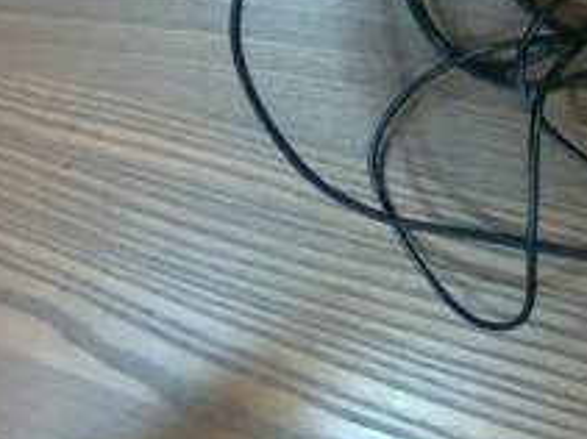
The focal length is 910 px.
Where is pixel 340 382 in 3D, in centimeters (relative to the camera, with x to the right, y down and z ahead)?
(2.3, 7.3, 40.6)

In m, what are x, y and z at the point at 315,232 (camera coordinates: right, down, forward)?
(0.011, 0.006, 0.399)

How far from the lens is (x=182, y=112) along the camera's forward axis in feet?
1.403

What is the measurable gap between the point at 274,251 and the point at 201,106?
7.3 centimetres

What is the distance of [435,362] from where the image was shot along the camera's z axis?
37.8 cm

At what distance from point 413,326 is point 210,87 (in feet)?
0.459

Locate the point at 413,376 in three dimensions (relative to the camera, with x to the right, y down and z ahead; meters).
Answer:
(0.052, 0.067, 0.385)

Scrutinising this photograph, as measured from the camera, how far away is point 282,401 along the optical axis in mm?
427

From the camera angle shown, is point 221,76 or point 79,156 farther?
point 79,156

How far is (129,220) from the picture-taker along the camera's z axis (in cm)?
45.7

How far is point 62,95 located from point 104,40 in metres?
0.039

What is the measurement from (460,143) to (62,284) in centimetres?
23.6

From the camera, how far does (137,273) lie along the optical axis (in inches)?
18.16

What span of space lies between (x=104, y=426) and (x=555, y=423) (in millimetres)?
246

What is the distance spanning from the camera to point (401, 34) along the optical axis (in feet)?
1.178

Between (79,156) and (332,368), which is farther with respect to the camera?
(79,156)

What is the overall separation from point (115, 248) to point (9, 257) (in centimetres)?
7.5

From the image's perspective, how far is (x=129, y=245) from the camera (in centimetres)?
46.0

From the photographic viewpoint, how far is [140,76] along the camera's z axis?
0.437 meters

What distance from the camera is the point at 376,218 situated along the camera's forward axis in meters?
0.378
